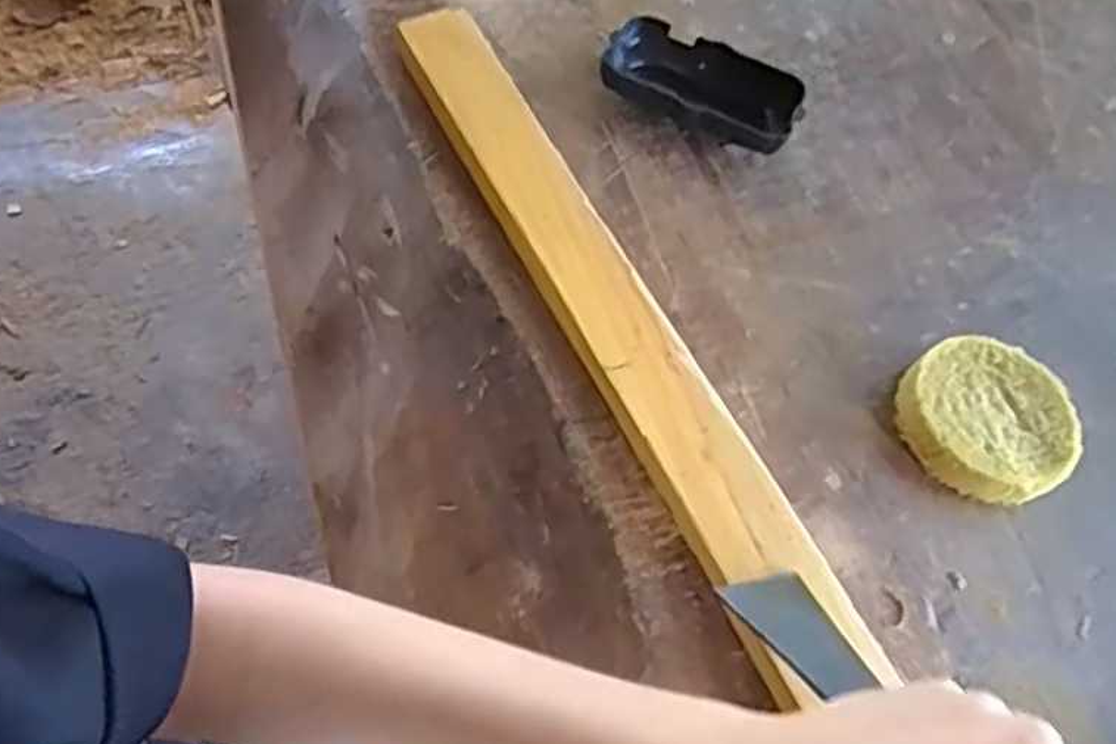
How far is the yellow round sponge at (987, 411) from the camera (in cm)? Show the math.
Opposite edges: (893, 423), (1081, 423)
True size ≈ 8.9 cm
Apparent size = 1081 - 893 = 188 px
Focal length ≈ 940 px
Depth = focal length * true size / apparent size = 940 * 8.9 / 188 = 44.5 cm
